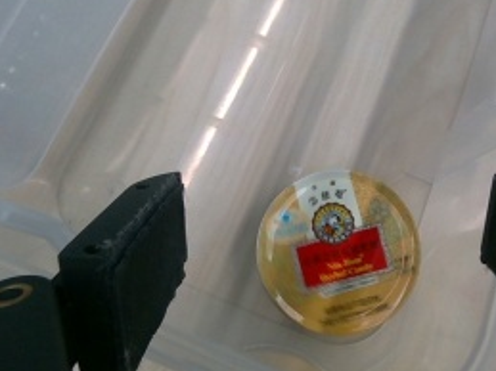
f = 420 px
the round gold candy tin, width
I need it in centimeters. Number only. -> 6.9
i need the depth for the round gold candy tin
I need it in centimeters. Number only. -> 17.7
